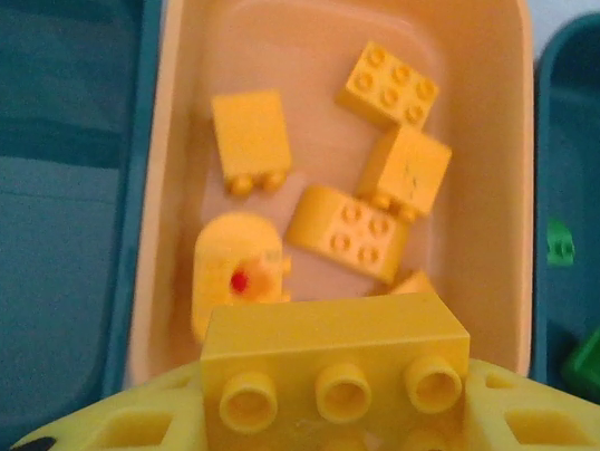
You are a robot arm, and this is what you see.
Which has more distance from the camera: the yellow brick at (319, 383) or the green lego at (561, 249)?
the green lego

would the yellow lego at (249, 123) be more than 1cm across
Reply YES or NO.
YES

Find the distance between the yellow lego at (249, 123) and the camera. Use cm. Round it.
20cm

